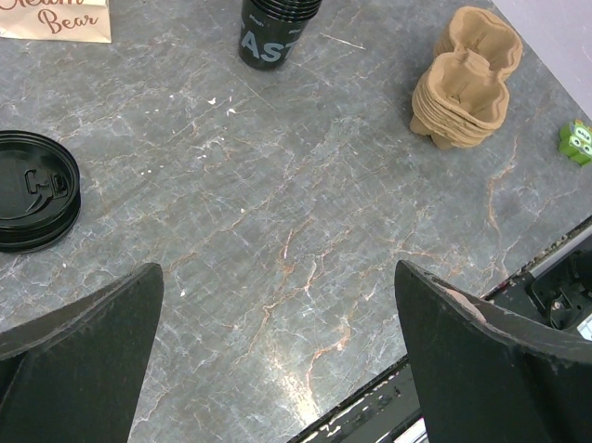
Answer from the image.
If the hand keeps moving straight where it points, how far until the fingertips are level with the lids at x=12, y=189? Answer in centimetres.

14.6 cm from the fingertips.

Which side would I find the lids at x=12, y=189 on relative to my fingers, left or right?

Should be left.

